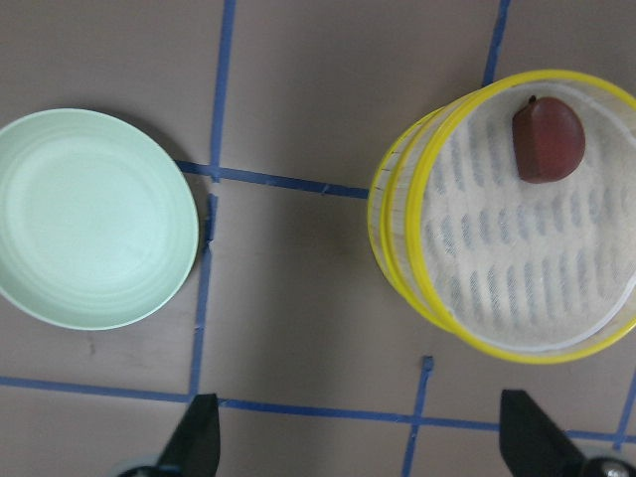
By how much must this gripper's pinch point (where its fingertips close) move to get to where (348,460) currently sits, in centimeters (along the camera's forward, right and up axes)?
(35.1, 1.8, -18.7)

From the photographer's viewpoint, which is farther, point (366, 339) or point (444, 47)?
point (366, 339)

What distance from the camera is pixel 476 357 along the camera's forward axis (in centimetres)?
49.8

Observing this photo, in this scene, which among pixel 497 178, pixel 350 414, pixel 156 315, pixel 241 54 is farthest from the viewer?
pixel 350 414

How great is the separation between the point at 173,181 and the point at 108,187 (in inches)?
2.42

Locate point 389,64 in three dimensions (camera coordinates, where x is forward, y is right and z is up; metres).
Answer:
(0.430, 0.064, 0.165)

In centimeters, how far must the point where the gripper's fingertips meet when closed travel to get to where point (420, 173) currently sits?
20.6

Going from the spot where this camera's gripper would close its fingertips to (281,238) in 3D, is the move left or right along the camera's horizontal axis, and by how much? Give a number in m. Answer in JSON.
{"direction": "left", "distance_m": 0.051}

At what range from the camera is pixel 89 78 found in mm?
410

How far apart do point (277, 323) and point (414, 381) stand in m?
0.163

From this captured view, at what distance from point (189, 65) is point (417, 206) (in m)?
0.245

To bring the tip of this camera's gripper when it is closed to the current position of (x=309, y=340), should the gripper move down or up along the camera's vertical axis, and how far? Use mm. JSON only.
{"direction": "down", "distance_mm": 46}

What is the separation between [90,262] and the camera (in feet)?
1.436

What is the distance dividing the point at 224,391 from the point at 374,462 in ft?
0.614

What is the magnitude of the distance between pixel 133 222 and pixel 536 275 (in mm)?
363

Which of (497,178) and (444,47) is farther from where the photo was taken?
(444,47)

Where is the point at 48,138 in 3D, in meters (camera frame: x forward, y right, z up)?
(0.405, -0.240, 0.090)

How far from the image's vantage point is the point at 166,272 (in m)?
0.441

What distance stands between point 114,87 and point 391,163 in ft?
0.844

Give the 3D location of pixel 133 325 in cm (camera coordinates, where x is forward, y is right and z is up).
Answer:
(46.0, -18.7, -8.5)

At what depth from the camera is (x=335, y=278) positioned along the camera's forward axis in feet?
1.533

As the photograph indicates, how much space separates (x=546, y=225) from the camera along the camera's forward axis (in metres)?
0.379

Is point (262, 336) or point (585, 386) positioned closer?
point (262, 336)

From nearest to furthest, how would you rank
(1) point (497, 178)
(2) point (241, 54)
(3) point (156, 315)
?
(1) point (497, 178)
(2) point (241, 54)
(3) point (156, 315)

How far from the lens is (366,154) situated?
445mm

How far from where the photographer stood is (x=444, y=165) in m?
0.359

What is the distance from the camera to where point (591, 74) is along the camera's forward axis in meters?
0.449
